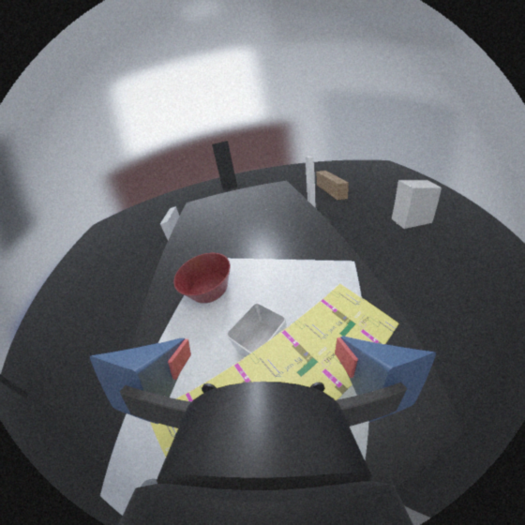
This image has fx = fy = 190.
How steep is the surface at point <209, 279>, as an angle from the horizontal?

1°.

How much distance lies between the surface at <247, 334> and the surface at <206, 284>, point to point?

18 cm.

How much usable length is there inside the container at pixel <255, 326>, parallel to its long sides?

7 cm.

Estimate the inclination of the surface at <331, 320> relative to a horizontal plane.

0°.

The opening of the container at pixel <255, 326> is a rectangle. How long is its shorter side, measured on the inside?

6 cm.

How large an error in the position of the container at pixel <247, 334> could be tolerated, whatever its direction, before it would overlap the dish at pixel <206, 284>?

9 cm.

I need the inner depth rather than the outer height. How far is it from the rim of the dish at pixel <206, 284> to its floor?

5 cm.

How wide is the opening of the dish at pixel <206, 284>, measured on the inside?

13 cm.

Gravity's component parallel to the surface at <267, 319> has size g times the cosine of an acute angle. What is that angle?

1°.

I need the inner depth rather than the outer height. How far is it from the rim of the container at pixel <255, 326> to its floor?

6 cm.

